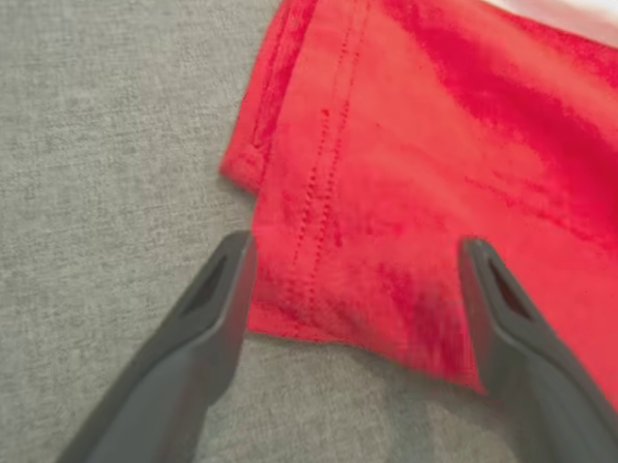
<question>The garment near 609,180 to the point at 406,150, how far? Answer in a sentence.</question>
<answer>Measured in 3D, the distance from the garment near 609,180 to the point at 406,150 is 2.5 in.</answer>
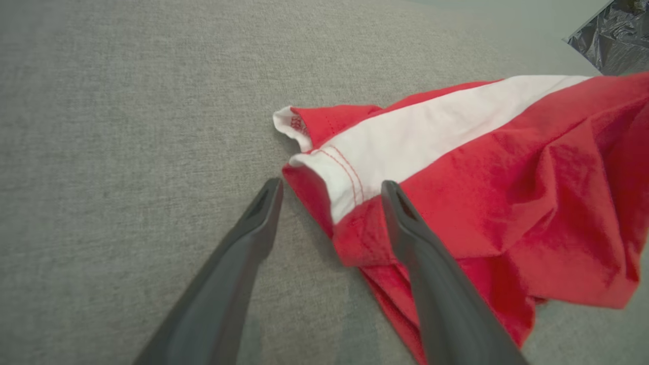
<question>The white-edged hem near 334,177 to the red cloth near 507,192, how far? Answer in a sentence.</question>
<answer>Measured in 3D, the distance from the white-edged hem near 334,177 to the red cloth near 507,192 is 4.2 in.</answer>
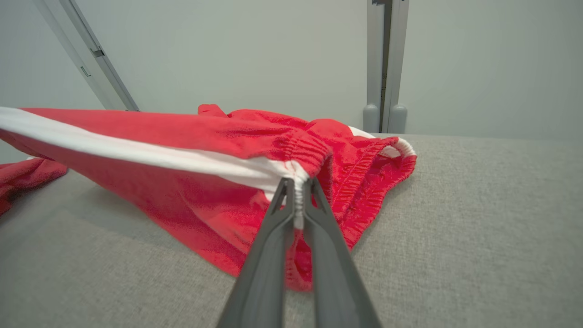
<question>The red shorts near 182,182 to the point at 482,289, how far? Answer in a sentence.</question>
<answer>Measured in 3D, the distance from the red shorts near 182,182 to the point at 482,289 is 7.9 in.</answer>
